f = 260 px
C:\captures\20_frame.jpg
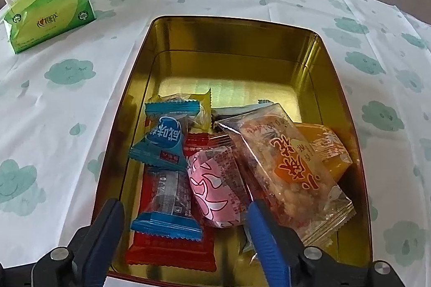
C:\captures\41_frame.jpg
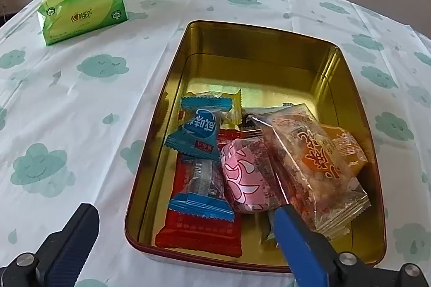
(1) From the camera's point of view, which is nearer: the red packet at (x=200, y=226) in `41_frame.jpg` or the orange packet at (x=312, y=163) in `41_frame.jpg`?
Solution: Looking at the red packet at (x=200, y=226) in `41_frame.jpg` and the orange packet at (x=312, y=163) in `41_frame.jpg`, what sits nearer the lens is the orange packet.
